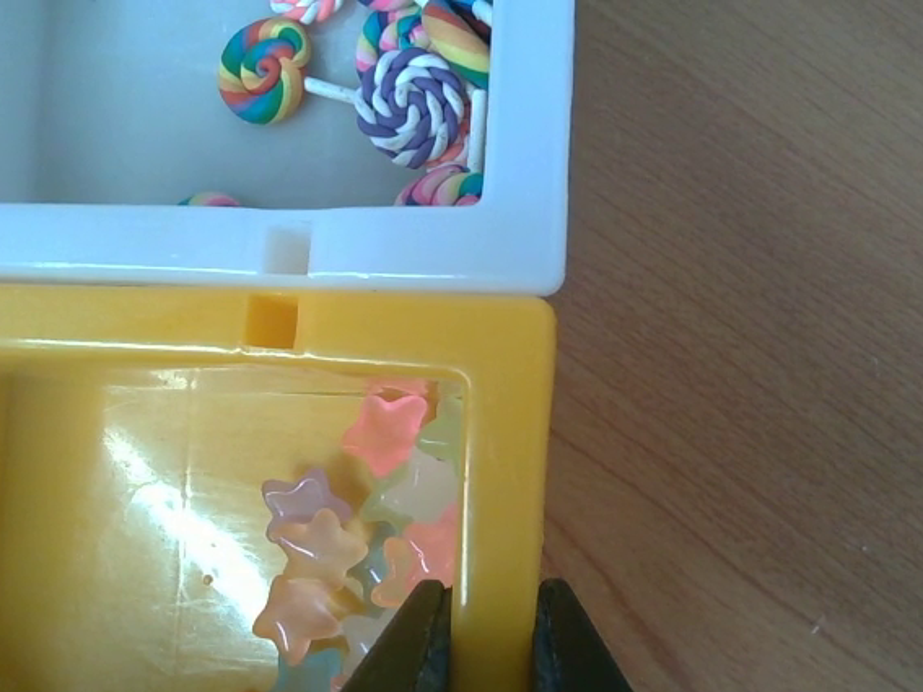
[request] Robot, is the yellow bin at (116, 399) under 0.3 meters from your finger tips? (yes/no)
[reply] yes
